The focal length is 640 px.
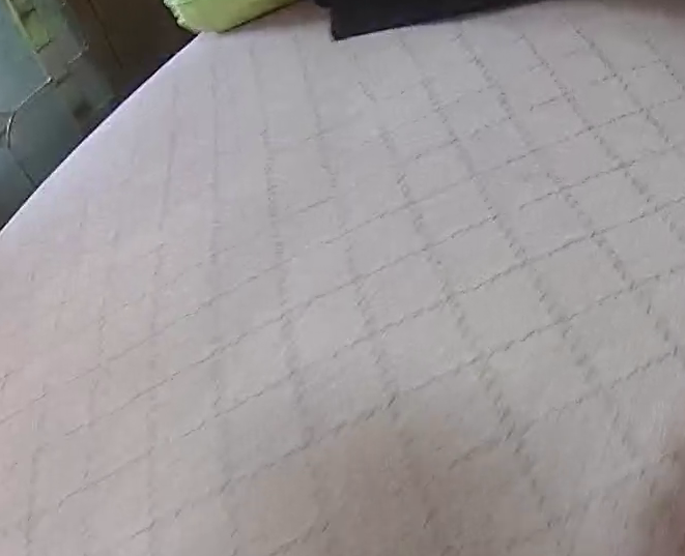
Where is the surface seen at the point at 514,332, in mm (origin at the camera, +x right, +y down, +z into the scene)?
(62, 19, 223)

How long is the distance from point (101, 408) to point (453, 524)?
0.562ft

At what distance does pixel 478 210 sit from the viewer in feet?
0.916

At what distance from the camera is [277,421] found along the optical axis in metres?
0.229

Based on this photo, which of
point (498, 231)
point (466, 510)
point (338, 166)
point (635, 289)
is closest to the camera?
point (466, 510)

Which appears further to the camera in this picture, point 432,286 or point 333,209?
point 333,209

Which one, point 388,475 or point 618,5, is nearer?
point 388,475

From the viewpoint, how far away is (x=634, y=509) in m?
0.162

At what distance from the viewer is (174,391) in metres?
0.260

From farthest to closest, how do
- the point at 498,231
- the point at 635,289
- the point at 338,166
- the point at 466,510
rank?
the point at 338,166
the point at 498,231
the point at 635,289
the point at 466,510

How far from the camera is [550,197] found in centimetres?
27.3

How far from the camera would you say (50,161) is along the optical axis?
88.2cm

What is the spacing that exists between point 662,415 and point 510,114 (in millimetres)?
198

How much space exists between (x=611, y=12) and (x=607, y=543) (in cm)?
35.8

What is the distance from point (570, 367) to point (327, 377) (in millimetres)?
89

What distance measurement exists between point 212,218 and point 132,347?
0.283ft

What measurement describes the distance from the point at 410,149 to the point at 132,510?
0.219 m

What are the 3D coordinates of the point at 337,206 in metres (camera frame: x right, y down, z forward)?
(-0.003, -0.035, 0.312)

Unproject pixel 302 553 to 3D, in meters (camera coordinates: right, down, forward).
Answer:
(-0.015, 0.085, 0.186)

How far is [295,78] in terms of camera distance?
1.387ft

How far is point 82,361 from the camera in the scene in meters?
0.298

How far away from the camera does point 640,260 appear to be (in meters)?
0.233

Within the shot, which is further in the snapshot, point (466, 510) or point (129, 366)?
point (129, 366)
